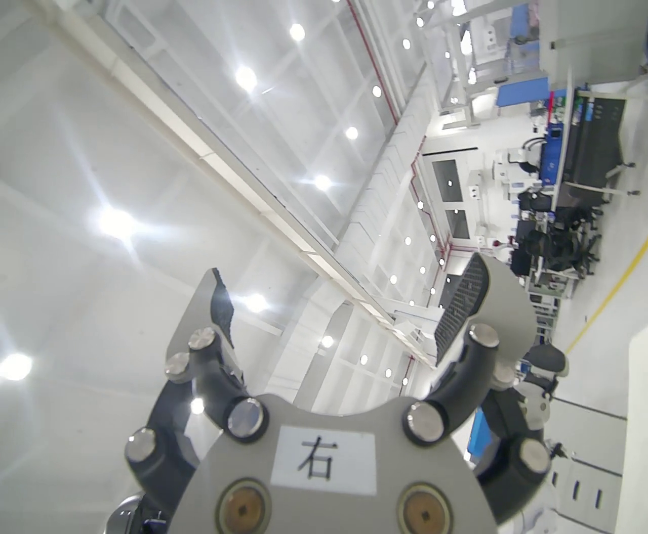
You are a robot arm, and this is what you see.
Please tell me the depth of pixel x=487, y=158 as seen from the camera. I need it in centimetres.

709 cm

Is pixel x=146, y=302 set back farther from the camera than pixel x=72, y=167? (Y/N)

Y

Which object has the greater depth, pixel x=299, y=284 or pixel x=214, y=109?

pixel x=299, y=284

